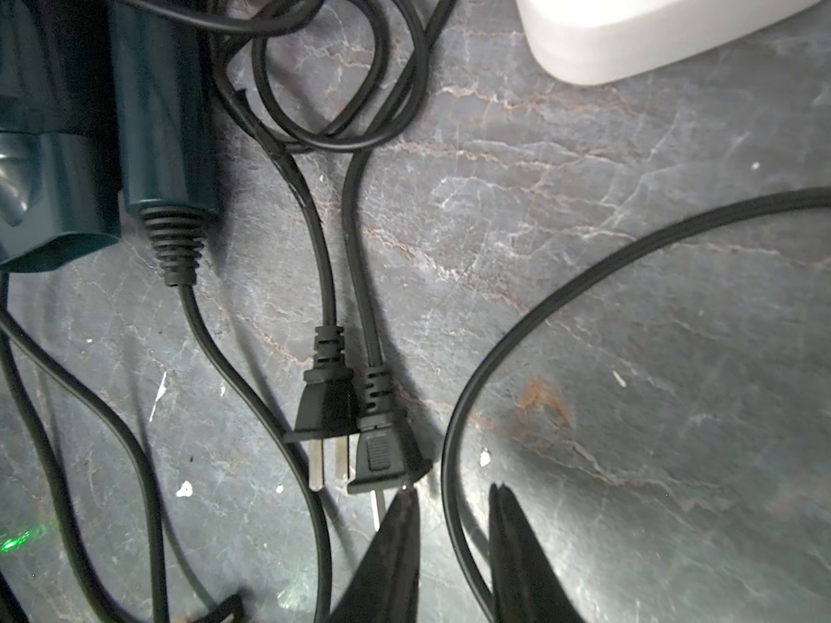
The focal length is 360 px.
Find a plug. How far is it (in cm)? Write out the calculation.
Position in the image: (326, 416)
Opposite edges: (299, 403), (357, 414)
Size in the image = sqrt((357 - 299)**2 + (414 - 403)**2) = 59 px
Physical size ~ 2.0 cm
Distance = focal length * physical size / size in the image = 360 * 2.0 / 59 = 12.2 cm
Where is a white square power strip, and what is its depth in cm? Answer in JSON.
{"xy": [605, 30], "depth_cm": 9.8}
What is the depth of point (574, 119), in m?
0.123
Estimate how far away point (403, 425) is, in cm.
12.9
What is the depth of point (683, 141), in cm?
11.3
